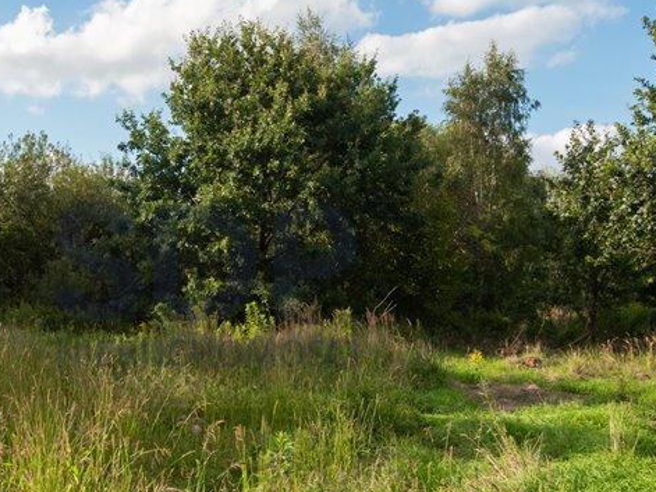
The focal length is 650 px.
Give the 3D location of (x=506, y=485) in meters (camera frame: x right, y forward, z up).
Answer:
(1.23, 4.96, -1.75)

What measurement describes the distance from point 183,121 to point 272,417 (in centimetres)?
1283

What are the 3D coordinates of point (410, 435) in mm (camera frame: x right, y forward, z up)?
(779, 6955, -1979)

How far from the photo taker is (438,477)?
5295 millimetres

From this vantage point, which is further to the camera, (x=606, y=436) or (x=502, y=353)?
(x=502, y=353)

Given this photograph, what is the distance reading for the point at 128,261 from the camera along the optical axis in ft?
59.2

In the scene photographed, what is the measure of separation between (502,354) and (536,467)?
33.6 ft

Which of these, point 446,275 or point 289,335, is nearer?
point 289,335

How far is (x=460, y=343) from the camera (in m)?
19.3

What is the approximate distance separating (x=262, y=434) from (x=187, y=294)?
11322 millimetres

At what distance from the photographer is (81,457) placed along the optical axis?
152 inches

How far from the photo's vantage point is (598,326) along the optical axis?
1980 centimetres

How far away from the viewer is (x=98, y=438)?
14.5ft

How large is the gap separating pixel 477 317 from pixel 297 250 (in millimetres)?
6679

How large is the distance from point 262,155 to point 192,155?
2052 mm

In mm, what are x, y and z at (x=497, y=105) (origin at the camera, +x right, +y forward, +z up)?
(6393, 28407, 5530)

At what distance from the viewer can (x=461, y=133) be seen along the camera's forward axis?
28.3 meters

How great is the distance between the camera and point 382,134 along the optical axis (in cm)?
1838

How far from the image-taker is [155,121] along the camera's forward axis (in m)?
18.2

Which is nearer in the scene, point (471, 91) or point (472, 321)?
point (472, 321)

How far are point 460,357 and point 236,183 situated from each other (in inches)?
273

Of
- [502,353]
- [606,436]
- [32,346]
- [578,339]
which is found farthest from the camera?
[578,339]

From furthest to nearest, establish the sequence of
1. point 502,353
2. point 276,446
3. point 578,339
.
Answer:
point 578,339 → point 502,353 → point 276,446
